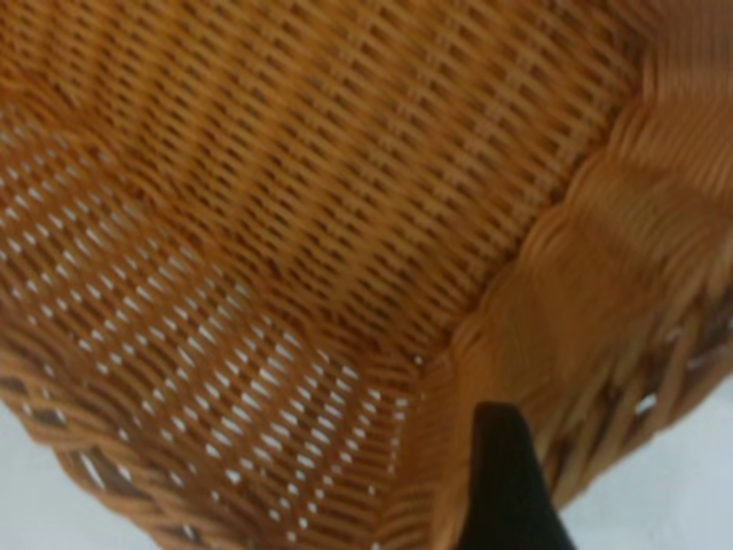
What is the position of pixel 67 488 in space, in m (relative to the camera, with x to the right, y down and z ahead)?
(-0.131, 0.093, 0.314)

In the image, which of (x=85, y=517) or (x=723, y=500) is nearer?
(x=723, y=500)

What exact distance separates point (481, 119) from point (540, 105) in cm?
1.7

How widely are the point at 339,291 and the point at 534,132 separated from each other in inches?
3.28

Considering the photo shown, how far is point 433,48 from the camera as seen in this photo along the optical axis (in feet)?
0.701

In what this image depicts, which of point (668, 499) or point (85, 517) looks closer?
point (668, 499)

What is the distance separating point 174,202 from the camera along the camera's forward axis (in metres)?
0.250

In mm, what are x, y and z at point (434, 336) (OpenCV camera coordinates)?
(25, 19, 234)

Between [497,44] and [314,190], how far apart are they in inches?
2.92

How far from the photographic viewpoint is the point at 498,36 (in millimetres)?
208

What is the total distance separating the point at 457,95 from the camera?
8.46 inches

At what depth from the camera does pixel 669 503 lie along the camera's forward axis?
0.751 ft

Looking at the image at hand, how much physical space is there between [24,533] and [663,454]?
0.927 feet

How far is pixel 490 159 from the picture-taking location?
21.6cm

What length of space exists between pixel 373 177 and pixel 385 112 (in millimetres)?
21

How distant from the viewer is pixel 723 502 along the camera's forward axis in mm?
223

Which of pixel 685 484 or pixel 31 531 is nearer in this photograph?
pixel 685 484

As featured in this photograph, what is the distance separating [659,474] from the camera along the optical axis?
228 millimetres

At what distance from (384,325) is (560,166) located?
7.8cm

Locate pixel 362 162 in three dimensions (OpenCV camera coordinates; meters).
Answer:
(0.000, -0.039, 0.228)

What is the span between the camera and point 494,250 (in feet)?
0.725
